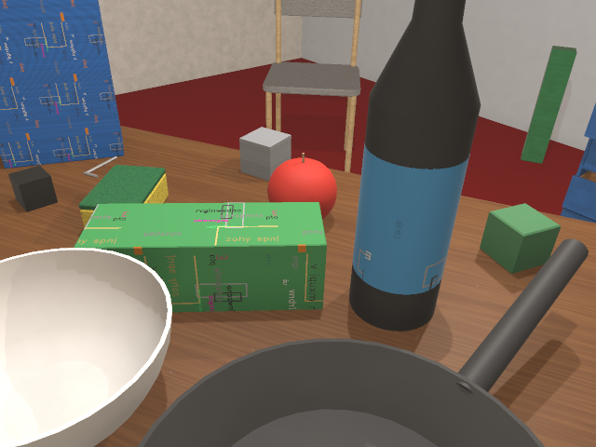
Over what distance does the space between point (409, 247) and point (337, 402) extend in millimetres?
122

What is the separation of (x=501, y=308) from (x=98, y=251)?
0.342 metres

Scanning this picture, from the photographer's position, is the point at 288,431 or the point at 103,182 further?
the point at 103,182

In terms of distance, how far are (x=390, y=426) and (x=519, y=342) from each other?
105 mm

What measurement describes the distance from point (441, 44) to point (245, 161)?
370mm

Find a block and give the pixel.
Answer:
(519,237)

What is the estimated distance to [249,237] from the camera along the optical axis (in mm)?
409

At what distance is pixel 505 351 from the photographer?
1.106 feet

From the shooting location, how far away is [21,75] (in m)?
0.601

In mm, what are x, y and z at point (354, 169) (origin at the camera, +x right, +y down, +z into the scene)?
(289, -275, 2585)

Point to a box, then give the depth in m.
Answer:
[221,251], 0.400 m

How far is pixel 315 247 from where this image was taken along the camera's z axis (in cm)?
40.3

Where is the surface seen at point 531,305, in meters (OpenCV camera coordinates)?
(0.167, 0.059, 0.361)

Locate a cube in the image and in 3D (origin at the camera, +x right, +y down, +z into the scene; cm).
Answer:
(33,188), at (-29.3, -3.9, 55.7)

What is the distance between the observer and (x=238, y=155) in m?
0.700

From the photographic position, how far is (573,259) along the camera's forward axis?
0.392 metres

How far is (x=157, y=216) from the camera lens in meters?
0.432

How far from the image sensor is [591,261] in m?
0.510

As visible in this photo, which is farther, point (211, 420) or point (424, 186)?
point (424, 186)

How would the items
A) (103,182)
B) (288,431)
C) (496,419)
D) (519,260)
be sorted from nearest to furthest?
1. (496,419)
2. (288,431)
3. (519,260)
4. (103,182)
